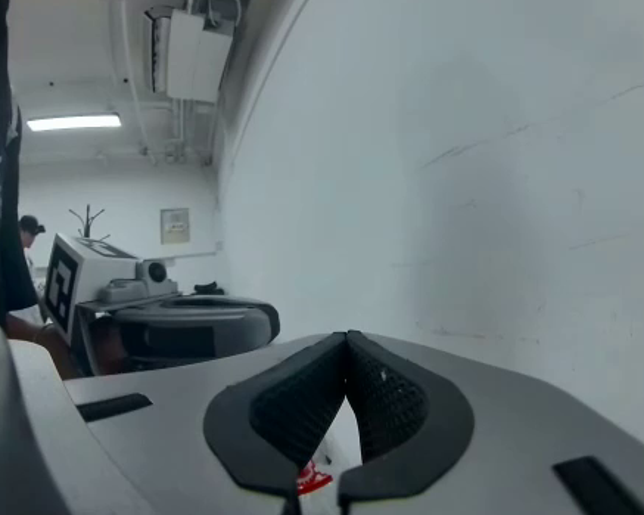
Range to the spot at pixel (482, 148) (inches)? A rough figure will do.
10

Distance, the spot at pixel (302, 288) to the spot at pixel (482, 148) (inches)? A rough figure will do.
28

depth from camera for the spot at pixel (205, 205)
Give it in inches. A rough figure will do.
129

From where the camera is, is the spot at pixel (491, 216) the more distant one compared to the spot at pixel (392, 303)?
No

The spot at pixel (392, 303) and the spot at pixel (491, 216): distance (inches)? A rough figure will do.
10

